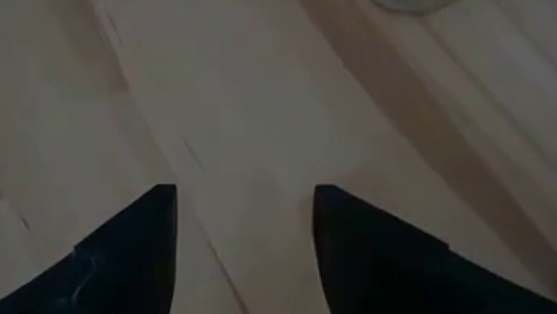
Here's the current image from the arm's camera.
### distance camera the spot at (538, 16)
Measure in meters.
0.291 metres.

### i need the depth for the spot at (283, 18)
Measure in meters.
0.298 metres.

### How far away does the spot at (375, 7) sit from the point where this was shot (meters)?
0.297 metres.

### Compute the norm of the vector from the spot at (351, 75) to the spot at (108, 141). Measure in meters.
0.140 metres.

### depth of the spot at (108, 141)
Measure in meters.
0.284 metres.

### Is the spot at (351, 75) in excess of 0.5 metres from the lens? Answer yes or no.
No.

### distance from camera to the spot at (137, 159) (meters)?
0.280 metres.

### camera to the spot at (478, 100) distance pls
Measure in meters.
0.281 metres.

